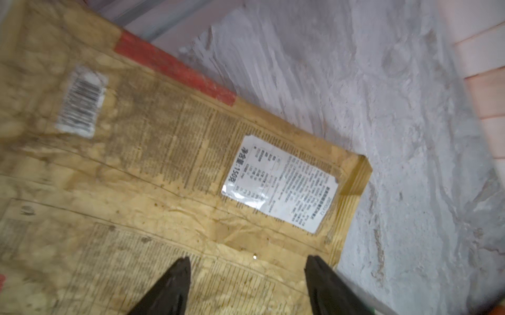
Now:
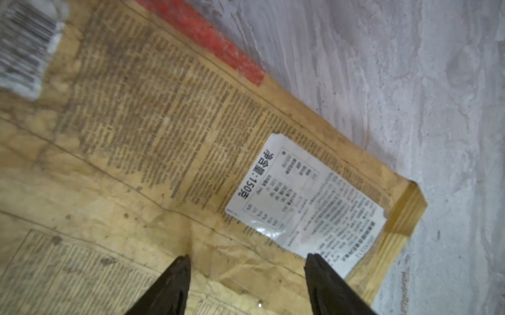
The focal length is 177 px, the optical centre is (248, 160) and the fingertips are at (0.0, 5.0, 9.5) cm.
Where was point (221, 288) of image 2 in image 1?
[226, 250]
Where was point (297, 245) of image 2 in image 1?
[275, 211]
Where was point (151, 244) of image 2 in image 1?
[174, 223]
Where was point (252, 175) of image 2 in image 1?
[236, 166]
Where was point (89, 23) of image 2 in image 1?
[121, 85]
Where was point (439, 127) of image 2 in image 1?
[384, 110]
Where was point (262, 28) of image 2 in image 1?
[232, 63]
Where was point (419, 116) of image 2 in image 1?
[366, 104]
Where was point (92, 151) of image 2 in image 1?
[129, 165]
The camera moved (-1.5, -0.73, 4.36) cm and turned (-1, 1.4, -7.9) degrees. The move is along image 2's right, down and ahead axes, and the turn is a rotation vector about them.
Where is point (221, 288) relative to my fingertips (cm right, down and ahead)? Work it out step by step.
Same point in image 1: (226, 250)
Lens distortion: small
With the camera's turn undone = (226, 250) rotated by (1, -1.4, 7.9) degrees = (210, 242)
Parallax in y = 242 - 288 = -46 px
Pixels from centre = 242 - 160 = 82 px
Depth = (focal length * move down - pixels from centre * move ahead) / parallax = (177 * (-0.73) - 82 * 4.36) / (-46) = (-129.21 - 357.52) / (-46) = -486.73 / (-46) = 10.6 cm
Right of the camera: about -1.6 cm
Down from the camera: about 7.2 cm
Offset = (right, down, depth) - fingertips = (-1.6, 7.2, 10.6) - (0.0, 5.0, 9.5) = (-1.6, 2.2, 1.1) cm
Between the fingers? no
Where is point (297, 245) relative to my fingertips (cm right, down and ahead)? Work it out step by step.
Same point in image 1: (275, 211)
Lens distortion: small
With the camera's turn undone = (275, 211) rotated by (1, -1.4, 7.9) degrees = (263, 210)
Parallax in y = 210 - 245 = -35 px
Pixels from centre = 210 - 160 = 50 px
Depth = (focal length * move down - pixels from centre * move ahead) / parallax = (177 * (-0.73) - 50 * 4.36) / (-35) = (-129.21 - 218) / (-35) = -347.21 / (-35) = 9.9 cm
Right of the camera: about 2.8 cm
Down from the camera: about 4.5 cm
Offset = (right, down, depth) - fingertips = (2.8, 4.5, 9.9) - (0.0, 5.0, 9.5) = (2.8, -0.5, 0.4) cm
Between the fingers? maybe
